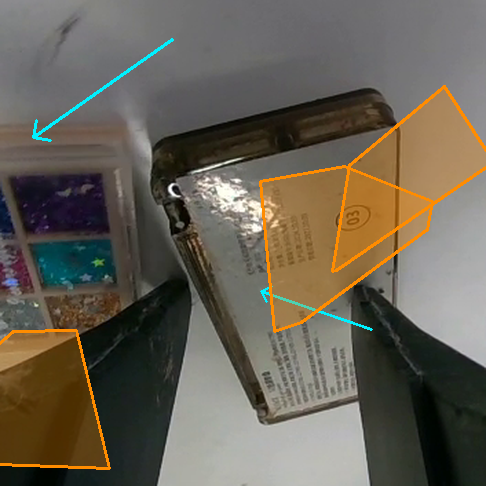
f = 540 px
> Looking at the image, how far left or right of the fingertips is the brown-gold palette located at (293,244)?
0.8 cm right
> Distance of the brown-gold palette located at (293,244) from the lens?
12.6 cm
